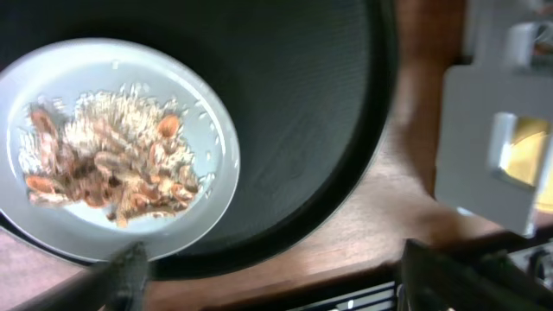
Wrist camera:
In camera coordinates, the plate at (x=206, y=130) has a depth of 239 millimeters.
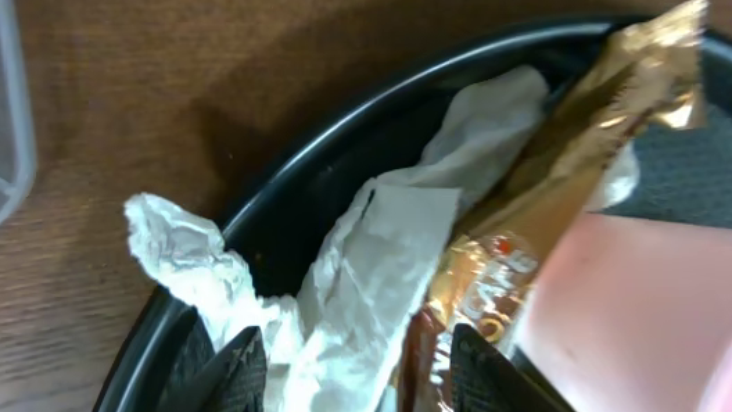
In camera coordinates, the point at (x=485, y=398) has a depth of 71 millimeters.
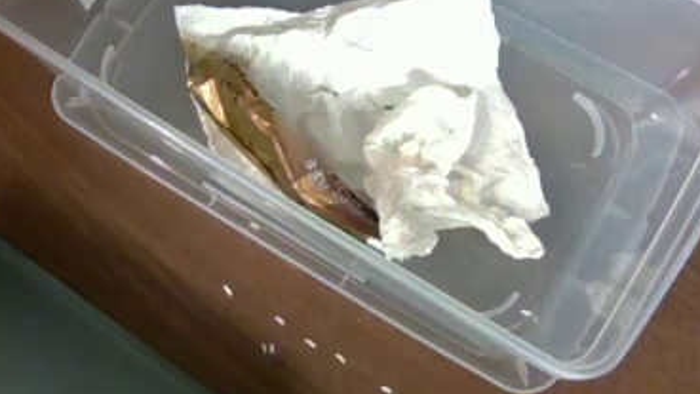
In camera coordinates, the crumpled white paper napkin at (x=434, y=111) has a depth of 337 millimeters.
